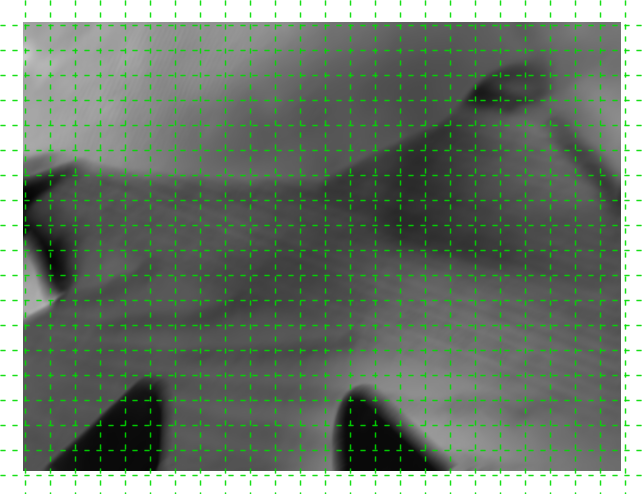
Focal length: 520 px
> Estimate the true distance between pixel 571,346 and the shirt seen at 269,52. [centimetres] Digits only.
9.6
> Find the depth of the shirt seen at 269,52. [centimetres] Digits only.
9.9
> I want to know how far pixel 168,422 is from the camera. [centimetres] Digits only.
16.3
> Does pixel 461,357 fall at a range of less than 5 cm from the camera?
No.
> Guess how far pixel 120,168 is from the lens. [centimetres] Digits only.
10.3
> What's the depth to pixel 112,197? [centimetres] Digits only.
14.8
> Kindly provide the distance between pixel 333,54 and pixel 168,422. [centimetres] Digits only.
12.4
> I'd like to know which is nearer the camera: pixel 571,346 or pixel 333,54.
pixel 333,54
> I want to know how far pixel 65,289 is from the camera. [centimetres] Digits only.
16.0
